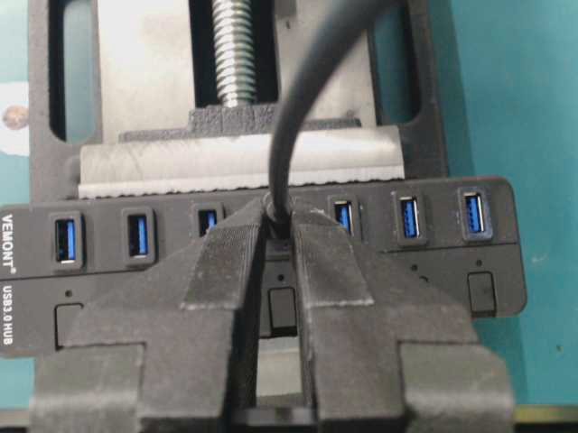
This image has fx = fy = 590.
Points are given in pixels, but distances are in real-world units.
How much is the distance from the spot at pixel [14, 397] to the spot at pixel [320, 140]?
About 5.9 inches apart.
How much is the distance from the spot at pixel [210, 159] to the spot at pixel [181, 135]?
About 0.5 inches apart.
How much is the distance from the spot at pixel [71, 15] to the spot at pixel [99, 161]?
About 4.0 inches apart.
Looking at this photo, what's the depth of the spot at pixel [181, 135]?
It's roughly 7.4 inches from the lens.
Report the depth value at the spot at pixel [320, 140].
Depth: 7.3 inches.
